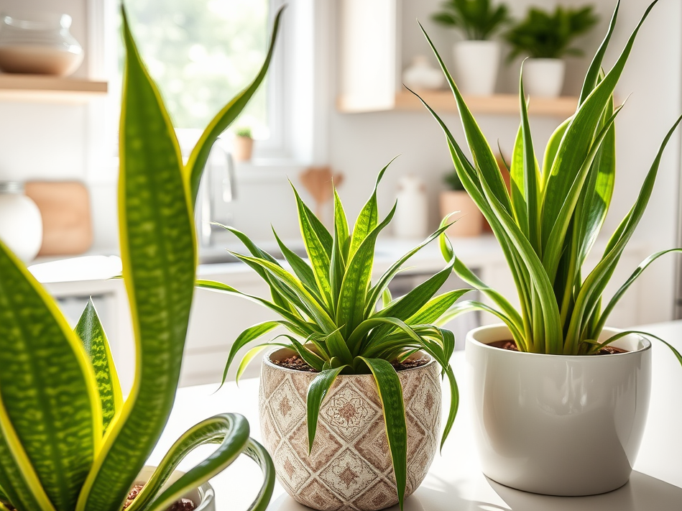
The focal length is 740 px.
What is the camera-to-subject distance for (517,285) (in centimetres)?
69

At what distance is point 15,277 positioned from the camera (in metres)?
0.34

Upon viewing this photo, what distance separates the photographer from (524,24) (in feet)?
10.9

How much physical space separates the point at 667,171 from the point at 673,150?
0.09 metres

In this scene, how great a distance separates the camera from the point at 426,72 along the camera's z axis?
2.97 m

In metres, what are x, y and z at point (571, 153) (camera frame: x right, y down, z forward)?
(0.19, -0.09, 0.63)

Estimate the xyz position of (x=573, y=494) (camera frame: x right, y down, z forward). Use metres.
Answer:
(0.21, 0.21, 0.65)

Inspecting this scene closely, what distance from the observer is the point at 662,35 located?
3.13 m

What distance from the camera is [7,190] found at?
2344mm

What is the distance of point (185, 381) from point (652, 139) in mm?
2250

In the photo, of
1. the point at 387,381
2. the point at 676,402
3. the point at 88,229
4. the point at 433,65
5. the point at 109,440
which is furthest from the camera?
the point at 433,65

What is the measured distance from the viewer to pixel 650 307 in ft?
10.6

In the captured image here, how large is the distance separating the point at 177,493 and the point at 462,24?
3074mm

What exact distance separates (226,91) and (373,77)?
64cm

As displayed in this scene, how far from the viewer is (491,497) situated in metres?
0.66

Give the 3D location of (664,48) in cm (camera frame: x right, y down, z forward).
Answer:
(136, -87, 312)

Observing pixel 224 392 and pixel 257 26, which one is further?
pixel 257 26

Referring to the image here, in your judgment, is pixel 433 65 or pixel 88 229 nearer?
pixel 88 229

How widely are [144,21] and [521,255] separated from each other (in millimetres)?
2654

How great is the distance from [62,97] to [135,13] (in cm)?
66

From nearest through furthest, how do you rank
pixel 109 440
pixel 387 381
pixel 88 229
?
pixel 109 440
pixel 387 381
pixel 88 229

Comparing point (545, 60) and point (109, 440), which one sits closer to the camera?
point (109, 440)

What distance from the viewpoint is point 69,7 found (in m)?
2.62
